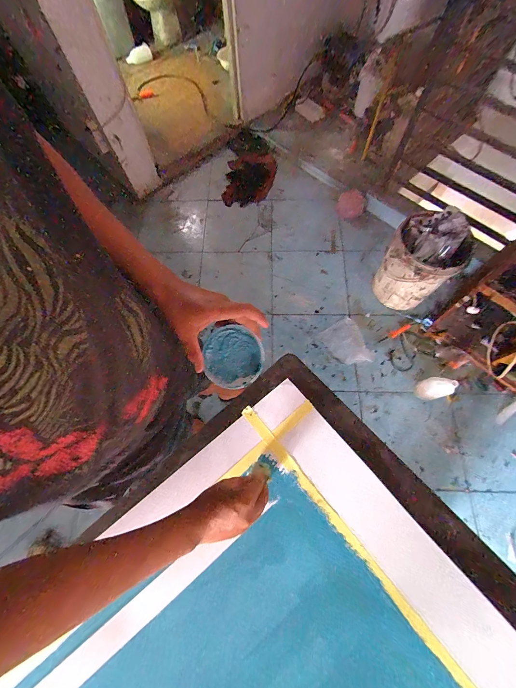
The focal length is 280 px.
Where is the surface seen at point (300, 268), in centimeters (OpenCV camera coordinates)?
(23.6, -42.3, 155.1)

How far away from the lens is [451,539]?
0.443 meters

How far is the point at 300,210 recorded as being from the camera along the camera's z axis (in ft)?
5.523

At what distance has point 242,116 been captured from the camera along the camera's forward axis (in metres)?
1.776

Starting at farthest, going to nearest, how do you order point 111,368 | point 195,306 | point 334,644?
point 334,644, point 195,306, point 111,368

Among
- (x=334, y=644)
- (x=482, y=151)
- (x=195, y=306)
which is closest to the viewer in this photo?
(x=195, y=306)

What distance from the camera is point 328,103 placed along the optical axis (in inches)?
67.62

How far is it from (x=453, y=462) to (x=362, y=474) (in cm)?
93.3

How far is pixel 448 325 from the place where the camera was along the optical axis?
127.7 cm

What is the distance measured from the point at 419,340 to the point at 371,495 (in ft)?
3.498

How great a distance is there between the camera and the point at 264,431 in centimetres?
51.5

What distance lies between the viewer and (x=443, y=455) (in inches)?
45.61

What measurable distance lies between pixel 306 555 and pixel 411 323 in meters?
1.197

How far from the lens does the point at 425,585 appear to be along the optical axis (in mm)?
419

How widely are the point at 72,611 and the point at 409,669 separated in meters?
0.461

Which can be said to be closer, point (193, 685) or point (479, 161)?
point (193, 685)

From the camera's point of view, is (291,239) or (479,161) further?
(291,239)

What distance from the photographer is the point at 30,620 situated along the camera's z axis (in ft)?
0.876

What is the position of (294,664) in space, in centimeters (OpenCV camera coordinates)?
(5.4, 46.7, 40.4)

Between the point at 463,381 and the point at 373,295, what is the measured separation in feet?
1.794

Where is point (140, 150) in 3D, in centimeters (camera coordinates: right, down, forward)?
(-67.4, -111.1, 158.9)

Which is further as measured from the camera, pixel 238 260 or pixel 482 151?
pixel 238 260

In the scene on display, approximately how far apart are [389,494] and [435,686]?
9.29 inches
